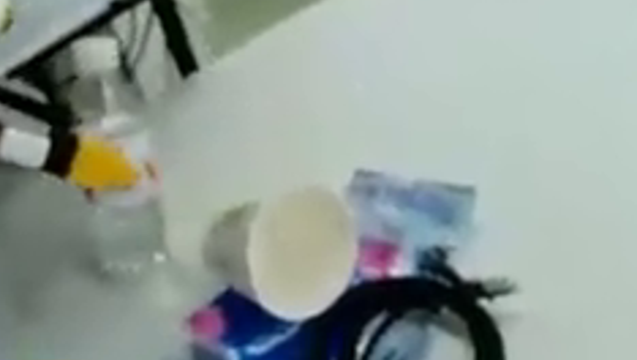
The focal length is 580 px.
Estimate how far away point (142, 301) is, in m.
0.388
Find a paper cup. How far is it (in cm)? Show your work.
Pixel: (287, 246)
Edge pixels: (242, 293), (339, 197)
Apparent size = √((339 − 242)² + (293 − 197)²) = 136 px
Physical size ≈ 7.4 cm
Distance = focal length × physical size ÷ apparent size = 580 × 7.4 ÷ 136 = 31.6 cm
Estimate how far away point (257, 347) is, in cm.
28.8
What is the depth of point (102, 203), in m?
0.368
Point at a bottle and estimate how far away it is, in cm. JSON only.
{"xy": [104, 102], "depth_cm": 36.0}
